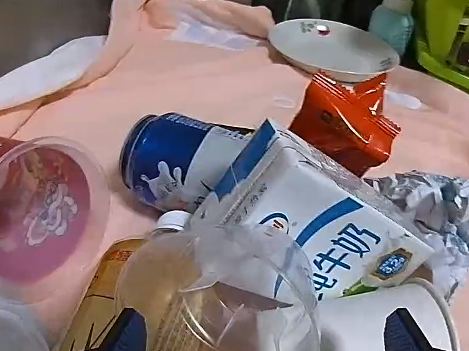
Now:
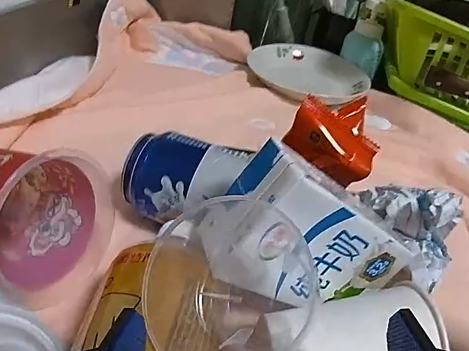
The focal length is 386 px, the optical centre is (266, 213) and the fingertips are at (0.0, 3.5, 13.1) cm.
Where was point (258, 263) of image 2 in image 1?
[251, 259]
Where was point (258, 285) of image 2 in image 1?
[253, 284]
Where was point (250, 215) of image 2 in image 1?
[239, 207]
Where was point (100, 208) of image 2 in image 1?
[95, 196]
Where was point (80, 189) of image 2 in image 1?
[73, 176]
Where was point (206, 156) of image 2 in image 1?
[206, 139]
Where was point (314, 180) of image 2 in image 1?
[313, 167]
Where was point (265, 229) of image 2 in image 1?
[257, 222]
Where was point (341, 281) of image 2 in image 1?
[349, 280]
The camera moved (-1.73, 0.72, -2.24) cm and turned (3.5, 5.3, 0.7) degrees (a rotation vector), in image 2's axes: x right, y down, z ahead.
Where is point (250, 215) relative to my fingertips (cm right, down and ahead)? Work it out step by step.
In image 1: (239, 207)
Lens distortion: small
Corrected for the turn = (239, 207) rotated by (-3.5, -5.3, -0.7) degrees = (203, 231)
Parallax in x = 203 - 250 = -47 px
Pixels from centre = 203 - 266 = -63 px
Depth = (focal length * move right - pixels from centre * move ahead) / parallax = (386 * (-1.73) - (-63) * (-2.24)) / (-47) = (-667.78 - 141.12) / (-47) = -808.9 / (-47) = 17.2 cm
Right of the camera = (x - centre x) * depth / focal length = (250 - 266) * 17.2 / 386 = -0.7 cm
Down from the camera = (y - centre y) * depth / focal length = (215 - 213) * 17.2 / 386 = 0.1 cm
From the fingertips = (right, down, depth) - fingertips = (-0.7, 0.1, 17.2) - (0.0, 3.5, 13.1) = (-0.7, -3.4, 4.1) cm
Is that point where the fingertips would close? no
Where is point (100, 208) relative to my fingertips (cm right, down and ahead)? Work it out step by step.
In image 1: (95, 196)
Lens distortion: noticeable, but triangulation still works here
Corrected for the turn = (95, 196) rotated by (-3.5, -5.3, -0.7) degrees = (50, 222)
Parallax in x = 50 - 100 = -50 px
Pixels from centre = 50 - 266 = -216 px
Depth = (focal length * move right - pixels from centre * move ahead) / parallax = (386 * (-1.73) - (-216) * (-2.24)) / (-50) = (-667.78 - 483.84) / (-50) = -1151.62 / (-50) = 23.0 cm
Right of the camera ~ -10.6 cm
Down from the camera ~ -0.3 cm
From the fingertips = (right, down, depth) - fingertips = (-10.6, -0.3, 23.0) - (0.0, 3.5, 13.1) = (-10.6, -3.8, 9.9) cm
Is that point where the fingertips would close? no
